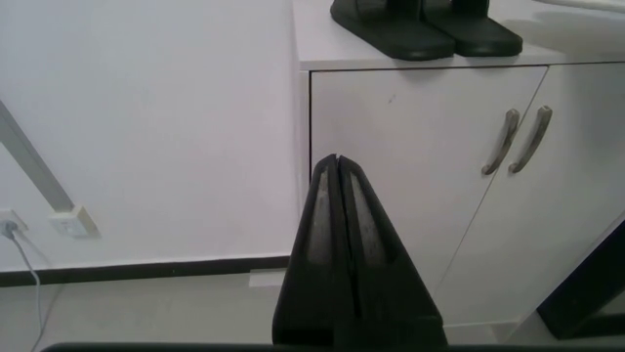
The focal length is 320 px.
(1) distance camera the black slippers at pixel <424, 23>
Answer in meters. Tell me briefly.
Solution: It's roughly 0.332 m from the lens.
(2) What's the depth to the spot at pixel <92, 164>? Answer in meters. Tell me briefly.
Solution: The depth is 0.676 m.
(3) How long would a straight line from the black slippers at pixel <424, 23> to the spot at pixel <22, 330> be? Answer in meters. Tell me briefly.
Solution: 1.142 m or so.
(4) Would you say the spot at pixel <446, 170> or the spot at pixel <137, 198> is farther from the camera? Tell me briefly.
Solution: The spot at pixel <137, 198> is deeper.
